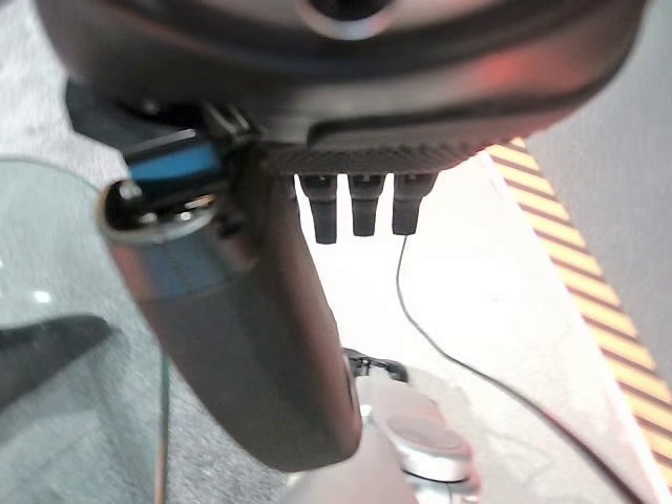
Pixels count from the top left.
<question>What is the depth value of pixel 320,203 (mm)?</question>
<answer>142 mm</answer>
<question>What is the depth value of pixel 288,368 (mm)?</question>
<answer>56 mm</answer>
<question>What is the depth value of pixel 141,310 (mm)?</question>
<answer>46 mm</answer>
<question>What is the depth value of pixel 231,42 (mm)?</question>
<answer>40 mm</answer>
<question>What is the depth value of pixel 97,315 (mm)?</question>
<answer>624 mm</answer>
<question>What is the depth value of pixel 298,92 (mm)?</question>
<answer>45 mm</answer>
